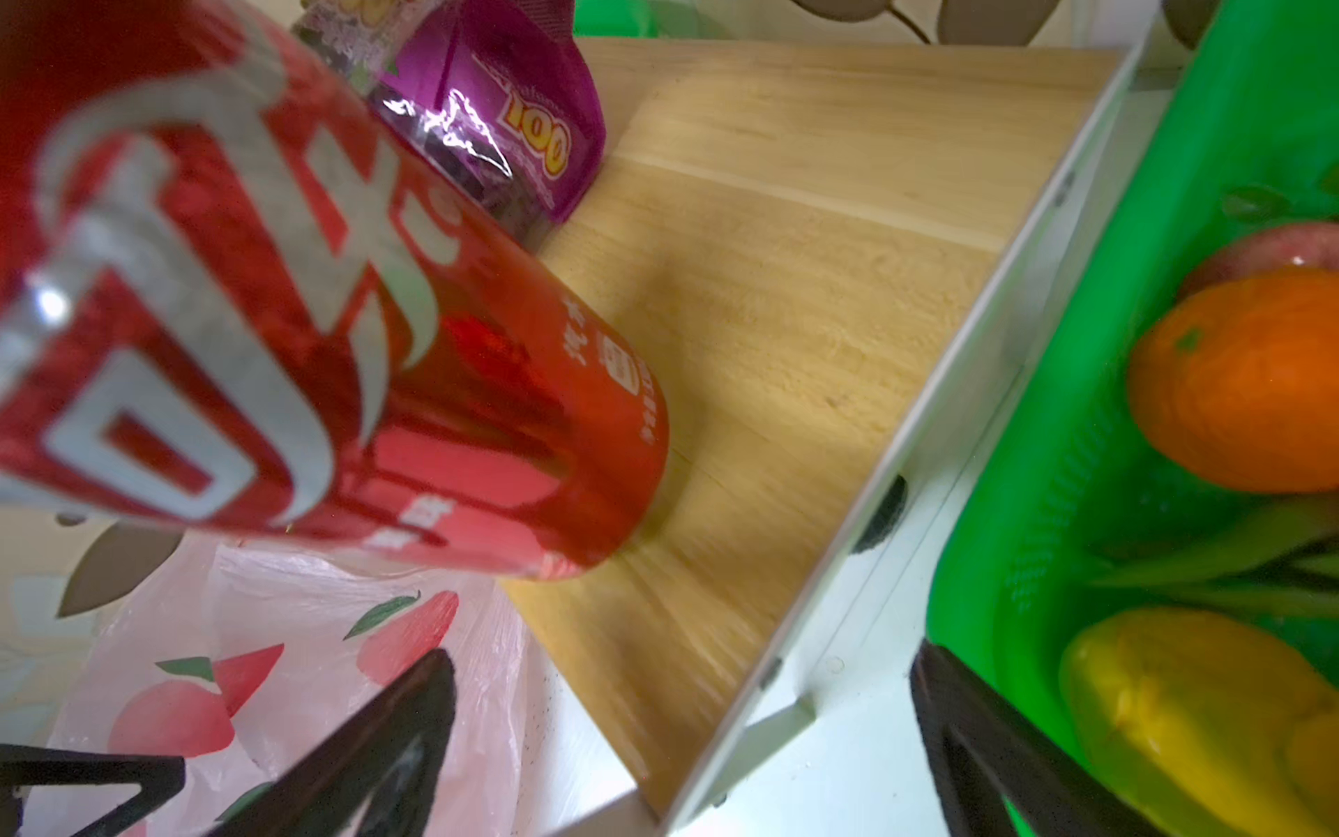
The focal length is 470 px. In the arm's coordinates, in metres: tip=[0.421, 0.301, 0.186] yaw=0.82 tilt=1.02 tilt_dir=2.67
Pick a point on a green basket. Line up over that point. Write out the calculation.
Green basket: pixel (1050, 508)
Where the gripper would land: (703, 674)
Gap right in the image ≈ 0.094 m
Gap up in the image ≈ 0.046 m
Image right, in the arm's axes = (cos(yaw), sin(yaw)) = (cos(0.82), sin(0.82)) = (0.682, 0.731)
Image up, in the arm's axes = (-sin(yaw), cos(yaw)) = (-0.731, 0.682)
Move = gap right × image right + gap up × image up = 0.094 × (0.682, 0.731) + 0.046 × (-0.731, 0.682) = (0.030, 0.100) m
New position = tip + move = (0.421, 0.301) + (0.030, 0.100) = (0.451, 0.401) m
Distance to move = √(0.030² + 0.100²) = 0.104 m
Lined up before moving (within 0.02 m)? 0.104 ≥ 0.02, so no
